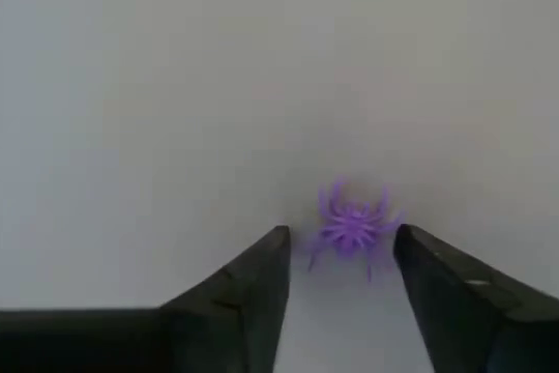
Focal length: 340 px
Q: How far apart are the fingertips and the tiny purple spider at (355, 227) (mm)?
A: 7 millimetres.
